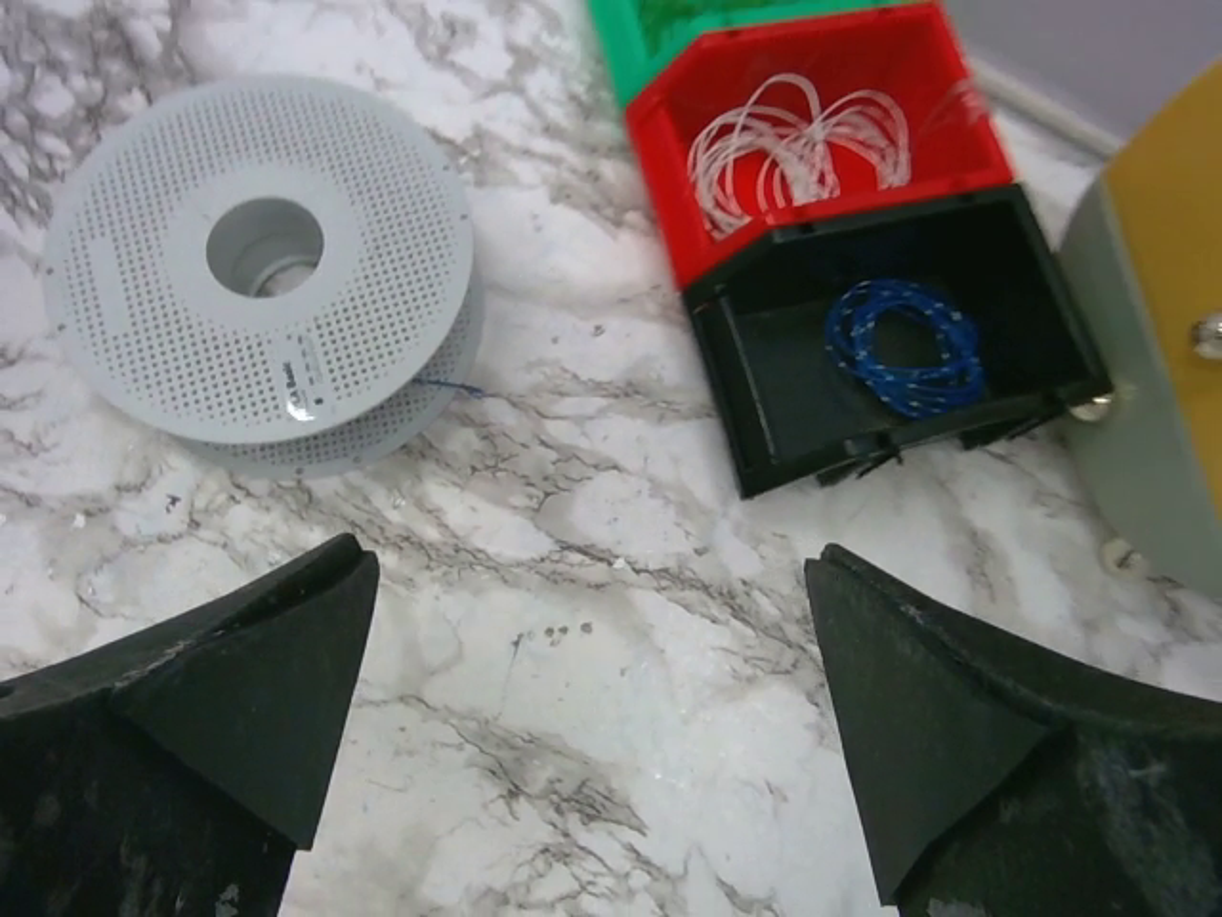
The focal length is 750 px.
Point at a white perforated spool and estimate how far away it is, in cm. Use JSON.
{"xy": [252, 176], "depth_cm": 36.6}
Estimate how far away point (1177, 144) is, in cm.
32.7
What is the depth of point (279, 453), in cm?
39.5
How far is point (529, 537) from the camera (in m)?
0.397
